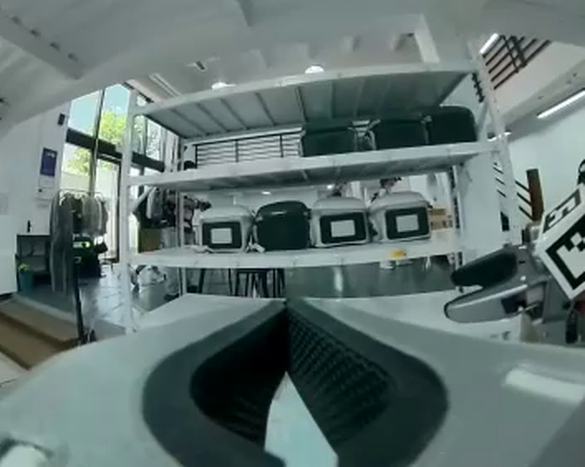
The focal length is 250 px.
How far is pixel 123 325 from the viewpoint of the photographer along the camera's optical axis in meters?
2.146

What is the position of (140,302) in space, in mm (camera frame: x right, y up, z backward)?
(-2000, -986, -3063)

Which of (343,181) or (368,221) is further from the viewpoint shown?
(343,181)

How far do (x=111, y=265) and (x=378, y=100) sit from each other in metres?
5.656

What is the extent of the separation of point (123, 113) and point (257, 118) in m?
5.477

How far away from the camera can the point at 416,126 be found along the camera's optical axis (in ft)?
3.571

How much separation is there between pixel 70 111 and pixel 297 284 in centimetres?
498.0

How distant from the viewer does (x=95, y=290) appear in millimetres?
3261

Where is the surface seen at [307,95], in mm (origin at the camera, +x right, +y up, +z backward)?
(87, 757, -1235)

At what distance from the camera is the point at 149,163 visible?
5.756 m

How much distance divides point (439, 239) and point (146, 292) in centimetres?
381.7

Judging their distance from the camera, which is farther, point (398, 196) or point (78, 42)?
point (78, 42)

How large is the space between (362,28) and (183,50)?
150.5cm

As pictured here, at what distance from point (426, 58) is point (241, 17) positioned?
147.0 cm

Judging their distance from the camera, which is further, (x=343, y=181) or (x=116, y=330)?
(x=116, y=330)

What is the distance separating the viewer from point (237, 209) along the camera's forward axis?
127.8 cm

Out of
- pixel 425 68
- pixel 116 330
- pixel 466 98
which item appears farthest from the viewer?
pixel 116 330

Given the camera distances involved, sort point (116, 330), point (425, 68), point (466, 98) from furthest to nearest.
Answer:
point (116, 330) > point (466, 98) > point (425, 68)

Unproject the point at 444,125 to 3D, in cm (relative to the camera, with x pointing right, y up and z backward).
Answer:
(77.9, 51.5, -107.0)

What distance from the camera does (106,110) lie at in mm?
4314

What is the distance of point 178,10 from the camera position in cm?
138.5

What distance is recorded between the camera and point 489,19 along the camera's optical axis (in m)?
1.339

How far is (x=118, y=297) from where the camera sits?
3.096 metres
